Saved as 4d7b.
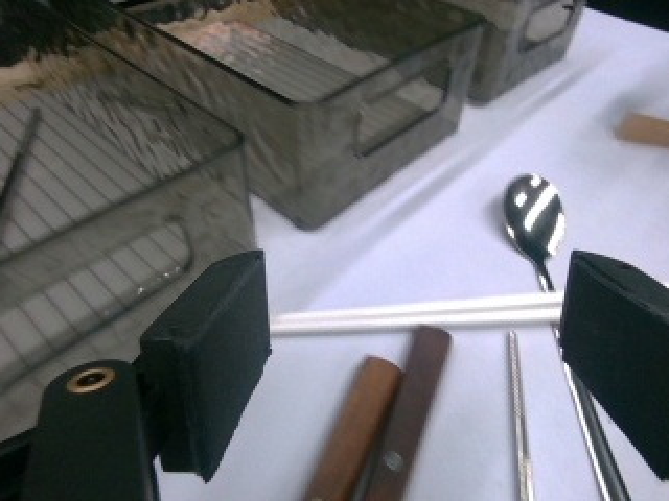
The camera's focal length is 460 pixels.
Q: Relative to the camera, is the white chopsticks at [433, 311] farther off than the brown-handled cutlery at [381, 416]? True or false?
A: true
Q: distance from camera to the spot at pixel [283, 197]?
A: about 24.4 cm
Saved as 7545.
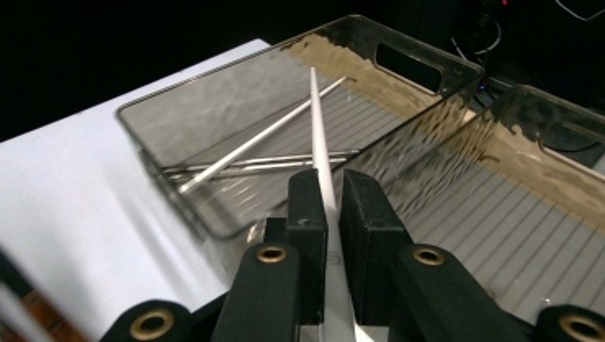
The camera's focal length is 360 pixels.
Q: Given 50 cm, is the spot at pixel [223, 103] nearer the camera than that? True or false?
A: true
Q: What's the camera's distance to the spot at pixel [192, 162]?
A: about 32.9 cm
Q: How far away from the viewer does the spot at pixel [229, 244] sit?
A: about 18.5 cm
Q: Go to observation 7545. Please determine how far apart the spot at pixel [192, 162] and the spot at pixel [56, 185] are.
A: about 12.2 cm
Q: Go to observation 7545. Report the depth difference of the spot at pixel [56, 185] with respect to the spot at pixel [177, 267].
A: about 5.8 cm
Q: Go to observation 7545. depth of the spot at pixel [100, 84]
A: about 57.6 cm
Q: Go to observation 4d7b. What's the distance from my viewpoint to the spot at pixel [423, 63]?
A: about 23.9 cm
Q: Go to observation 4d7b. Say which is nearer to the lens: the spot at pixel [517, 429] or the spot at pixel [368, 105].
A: the spot at pixel [517, 429]
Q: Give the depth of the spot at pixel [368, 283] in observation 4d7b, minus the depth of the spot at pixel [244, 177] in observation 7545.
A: -8.7 cm
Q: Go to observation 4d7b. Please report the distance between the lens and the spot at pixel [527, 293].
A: about 22.3 cm
